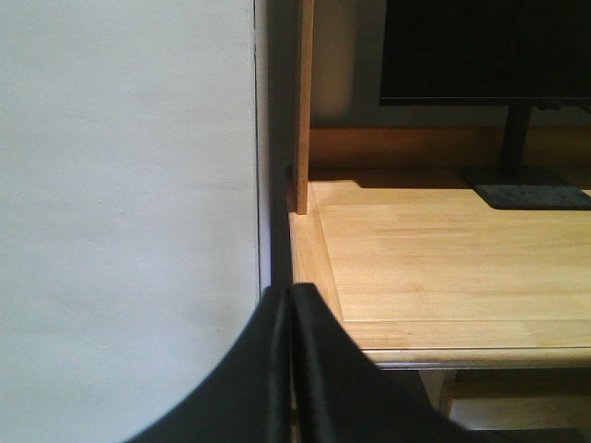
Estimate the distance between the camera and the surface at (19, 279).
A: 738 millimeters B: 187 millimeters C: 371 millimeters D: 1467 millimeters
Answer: A
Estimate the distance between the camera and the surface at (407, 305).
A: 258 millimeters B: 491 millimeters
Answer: B
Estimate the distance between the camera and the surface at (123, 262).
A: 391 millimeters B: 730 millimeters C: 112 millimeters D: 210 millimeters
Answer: B
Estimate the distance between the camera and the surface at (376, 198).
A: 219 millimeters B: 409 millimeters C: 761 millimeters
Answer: C
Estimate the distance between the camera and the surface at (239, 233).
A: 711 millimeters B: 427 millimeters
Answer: A
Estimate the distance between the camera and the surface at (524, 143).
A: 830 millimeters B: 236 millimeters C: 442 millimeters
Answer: A
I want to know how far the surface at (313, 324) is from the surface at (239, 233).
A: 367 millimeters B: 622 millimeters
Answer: B
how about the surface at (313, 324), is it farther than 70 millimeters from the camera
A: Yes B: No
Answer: A
